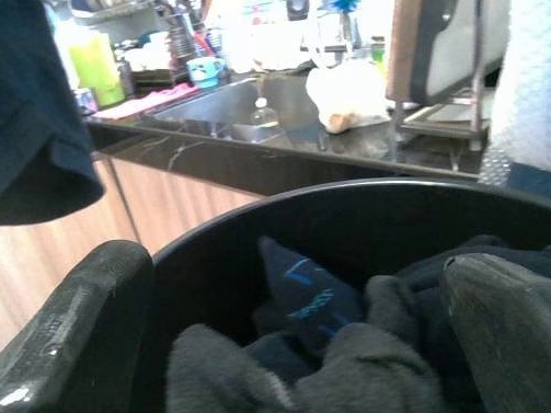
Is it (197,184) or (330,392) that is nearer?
(330,392)

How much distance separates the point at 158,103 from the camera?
53.63 inches

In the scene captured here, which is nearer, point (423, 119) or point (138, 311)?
point (138, 311)

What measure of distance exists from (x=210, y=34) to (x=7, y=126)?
145.4 cm

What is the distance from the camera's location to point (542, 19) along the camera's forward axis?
1.051ft

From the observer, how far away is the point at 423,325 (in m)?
0.220

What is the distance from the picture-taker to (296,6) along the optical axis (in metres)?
1.392

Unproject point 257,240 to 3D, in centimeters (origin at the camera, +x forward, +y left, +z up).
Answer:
(38.9, 1.6, -3.0)

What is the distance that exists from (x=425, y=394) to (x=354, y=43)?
1.124 m

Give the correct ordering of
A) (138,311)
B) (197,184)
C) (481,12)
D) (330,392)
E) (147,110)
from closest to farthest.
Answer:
(138,311)
(330,392)
(481,12)
(197,184)
(147,110)

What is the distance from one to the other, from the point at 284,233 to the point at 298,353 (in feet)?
0.506

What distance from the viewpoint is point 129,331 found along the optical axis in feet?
0.266

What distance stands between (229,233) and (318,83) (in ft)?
1.582

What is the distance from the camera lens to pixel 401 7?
0.538m

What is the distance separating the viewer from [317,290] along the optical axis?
276mm

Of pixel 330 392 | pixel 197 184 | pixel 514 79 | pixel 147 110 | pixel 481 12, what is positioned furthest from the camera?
pixel 147 110

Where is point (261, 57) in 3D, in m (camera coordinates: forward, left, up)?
(1.572, 0.052, 0.517)

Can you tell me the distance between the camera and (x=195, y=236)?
1.183ft

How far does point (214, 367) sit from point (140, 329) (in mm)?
117

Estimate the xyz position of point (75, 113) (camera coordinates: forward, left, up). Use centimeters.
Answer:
(35.9, 16.3, 7.5)

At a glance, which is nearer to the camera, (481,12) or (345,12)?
(481,12)

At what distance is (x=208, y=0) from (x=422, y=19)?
1280mm

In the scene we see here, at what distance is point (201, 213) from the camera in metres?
1.108
